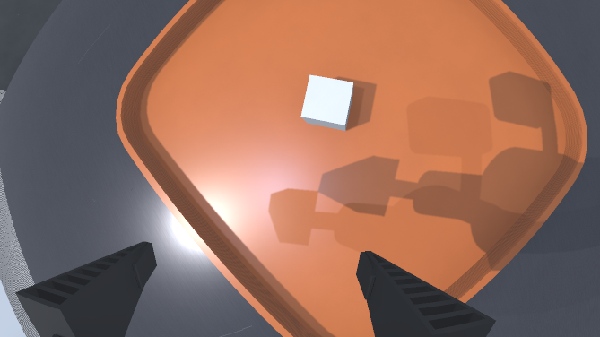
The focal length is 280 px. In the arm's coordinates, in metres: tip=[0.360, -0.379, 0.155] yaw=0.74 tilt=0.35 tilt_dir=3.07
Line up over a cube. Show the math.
Cube: at (327, 102)
Going straight down, the gripper lands at: (296, 218)
Offset right in the picture ≈ 0.022 m
Offset up in the picture ≈ 0.079 m
Picture right, in the arm's axes = (cos(yaw), sin(yaw)) = (cos(0.74), sin(0.74)) = (0.738, 0.674)
Picture up, in the arm's axes = (-sin(yaw), cos(yaw)) = (-0.674, 0.738)
Move = offset right × picture right + offset up × picture up = 0.022 × (0.738, 0.674) + 0.079 × (-0.674, 0.738) = (-0.037, 0.073) m
Target = tip + move = (0.360, -0.379) + (-0.037, 0.073) = (0.323, -0.306) m
Distance to move = √((-0.037)² + 0.073²) = 0.082 m
Already lined up (within 0.02 m)? 0.082 ≥ 0.02, so no
